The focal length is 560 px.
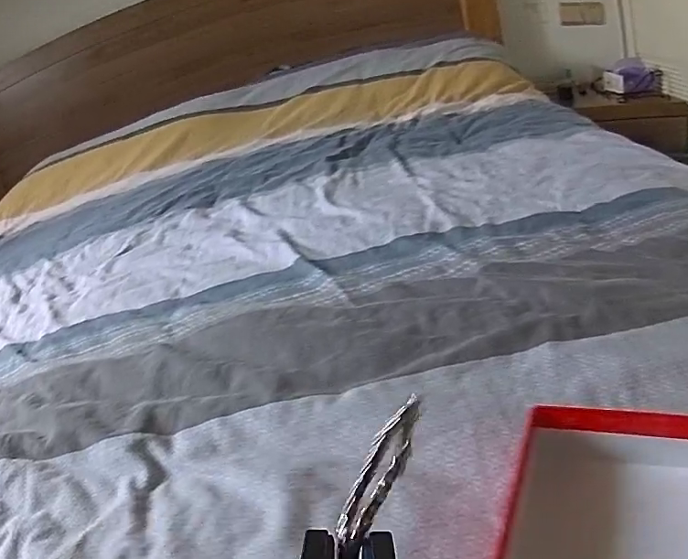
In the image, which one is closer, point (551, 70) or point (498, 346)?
point (498, 346)

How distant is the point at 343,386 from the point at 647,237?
34.7cm

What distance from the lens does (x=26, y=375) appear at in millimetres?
546

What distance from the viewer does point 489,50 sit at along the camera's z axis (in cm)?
143.4

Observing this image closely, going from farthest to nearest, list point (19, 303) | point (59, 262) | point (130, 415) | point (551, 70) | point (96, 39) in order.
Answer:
1. point (551, 70)
2. point (96, 39)
3. point (59, 262)
4. point (19, 303)
5. point (130, 415)

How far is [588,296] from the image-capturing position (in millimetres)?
424

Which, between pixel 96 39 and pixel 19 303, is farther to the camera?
pixel 96 39

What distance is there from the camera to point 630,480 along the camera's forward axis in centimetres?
26.1

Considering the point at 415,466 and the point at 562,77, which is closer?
the point at 415,466

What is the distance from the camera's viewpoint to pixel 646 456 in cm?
26.4

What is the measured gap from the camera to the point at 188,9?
5.182 ft

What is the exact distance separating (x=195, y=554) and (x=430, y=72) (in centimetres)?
131.7

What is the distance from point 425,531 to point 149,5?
69.59 inches

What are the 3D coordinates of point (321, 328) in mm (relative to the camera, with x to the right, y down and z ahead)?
(-19, 41, 471)

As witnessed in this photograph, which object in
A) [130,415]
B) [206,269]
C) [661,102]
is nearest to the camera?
[130,415]

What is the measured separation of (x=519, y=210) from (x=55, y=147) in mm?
1638

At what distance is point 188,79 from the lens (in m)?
1.663

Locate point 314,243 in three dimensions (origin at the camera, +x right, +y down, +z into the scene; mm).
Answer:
(-34, -42, 657)

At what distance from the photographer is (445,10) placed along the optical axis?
1.621m

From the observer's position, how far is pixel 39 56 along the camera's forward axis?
158.6 centimetres

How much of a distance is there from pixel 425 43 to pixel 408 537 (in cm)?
151.3

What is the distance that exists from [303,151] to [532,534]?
94.8cm

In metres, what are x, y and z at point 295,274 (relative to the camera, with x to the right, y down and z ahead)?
(-0.050, -0.006, 0.590)
